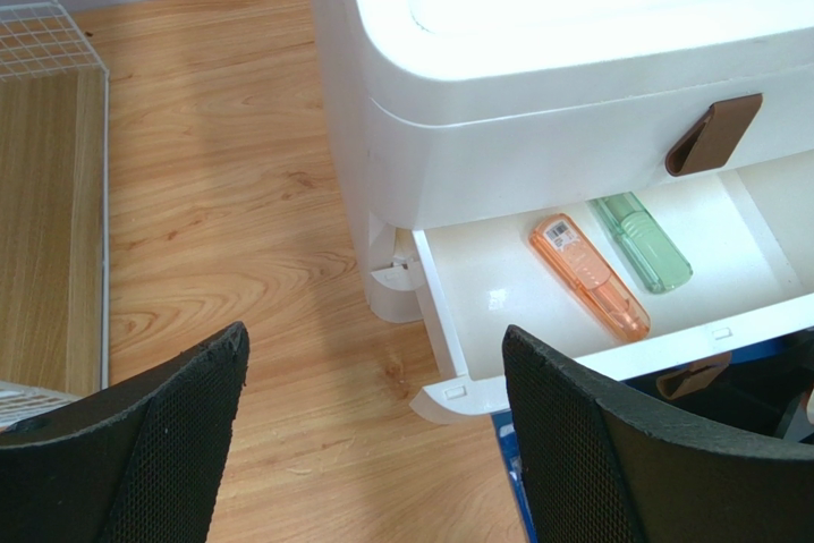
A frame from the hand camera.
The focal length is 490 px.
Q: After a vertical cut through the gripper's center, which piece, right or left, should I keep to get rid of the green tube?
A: Left
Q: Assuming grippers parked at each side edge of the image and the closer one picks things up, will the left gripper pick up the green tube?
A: No
